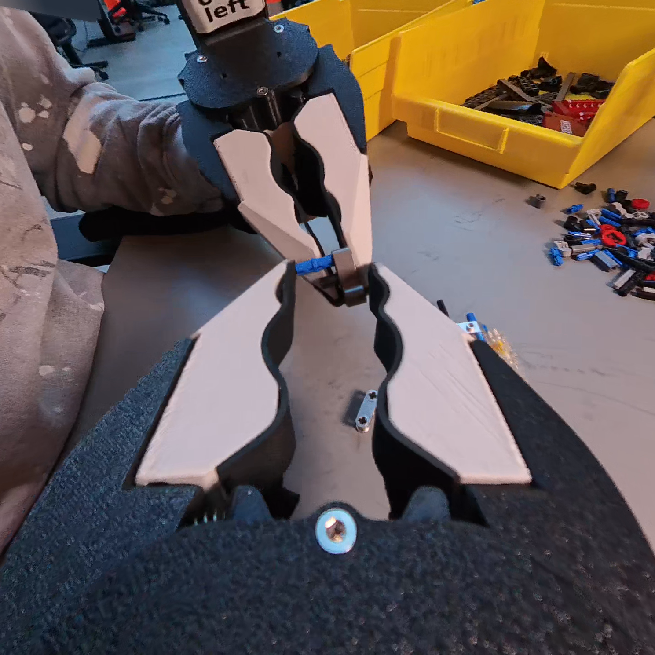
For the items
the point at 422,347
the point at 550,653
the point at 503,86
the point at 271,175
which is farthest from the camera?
the point at 503,86

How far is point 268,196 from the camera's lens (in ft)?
0.527

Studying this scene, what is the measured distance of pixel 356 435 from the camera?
0.655 feet

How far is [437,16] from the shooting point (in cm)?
37.7

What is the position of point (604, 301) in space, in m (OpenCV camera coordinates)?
(0.186, -0.018, 0.233)

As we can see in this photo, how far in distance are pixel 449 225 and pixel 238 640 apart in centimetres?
30.8

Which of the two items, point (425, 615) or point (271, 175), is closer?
point (425, 615)

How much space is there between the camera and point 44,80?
29.1 cm

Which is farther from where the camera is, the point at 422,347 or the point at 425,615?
the point at 422,347

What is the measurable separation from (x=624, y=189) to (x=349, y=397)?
0.310 m

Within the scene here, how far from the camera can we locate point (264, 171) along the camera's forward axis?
0.538ft

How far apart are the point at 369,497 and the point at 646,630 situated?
0.141 m

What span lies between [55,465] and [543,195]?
0.416 metres

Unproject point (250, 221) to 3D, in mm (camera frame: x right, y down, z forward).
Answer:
(-36, -50, 163)

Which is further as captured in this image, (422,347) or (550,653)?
(422,347)

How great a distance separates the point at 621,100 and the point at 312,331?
0.970 ft

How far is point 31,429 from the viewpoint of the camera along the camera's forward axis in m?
0.195

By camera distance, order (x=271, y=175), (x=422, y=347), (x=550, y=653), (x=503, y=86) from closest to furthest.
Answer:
(x=550, y=653)
(x=422, y=347)
(x=271, y=175)
(x=503, y=86)

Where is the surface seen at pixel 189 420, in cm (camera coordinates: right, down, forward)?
(-2.8, 1.9, 7.5)

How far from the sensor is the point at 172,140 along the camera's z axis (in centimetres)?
28.8

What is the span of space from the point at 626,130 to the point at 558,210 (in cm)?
13.1

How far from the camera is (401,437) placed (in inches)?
2.79

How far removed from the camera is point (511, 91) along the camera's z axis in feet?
1.377
